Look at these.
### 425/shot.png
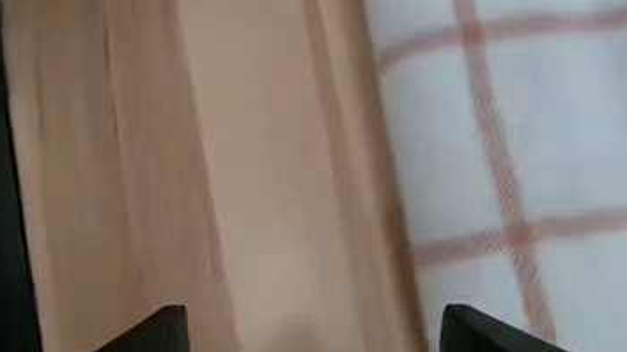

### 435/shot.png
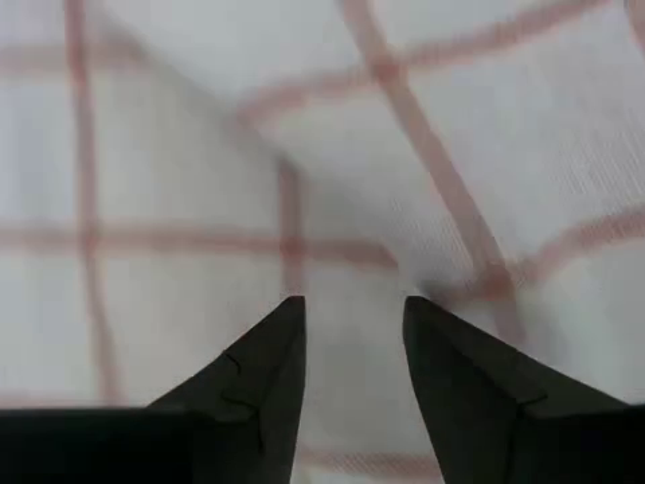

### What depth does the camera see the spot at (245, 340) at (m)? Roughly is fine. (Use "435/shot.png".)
That's 0.08 m.

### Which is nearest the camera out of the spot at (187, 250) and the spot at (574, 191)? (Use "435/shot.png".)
The spot at (574, 191) is in front.

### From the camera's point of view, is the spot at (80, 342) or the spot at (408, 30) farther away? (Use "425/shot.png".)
The spot at (408, 30) is deeper.

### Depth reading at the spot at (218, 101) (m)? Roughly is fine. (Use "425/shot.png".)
Its depth is about 0.17 m.

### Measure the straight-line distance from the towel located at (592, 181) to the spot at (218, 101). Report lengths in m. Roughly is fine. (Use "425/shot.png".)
Best guess: 0.12 m.

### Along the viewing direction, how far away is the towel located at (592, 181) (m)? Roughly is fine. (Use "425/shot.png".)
Depth: 0.18 m.

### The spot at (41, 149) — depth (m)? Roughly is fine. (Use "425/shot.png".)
The spot at (41, 149) sits about 0.16 m away.

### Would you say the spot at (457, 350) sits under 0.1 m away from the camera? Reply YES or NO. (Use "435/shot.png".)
YES

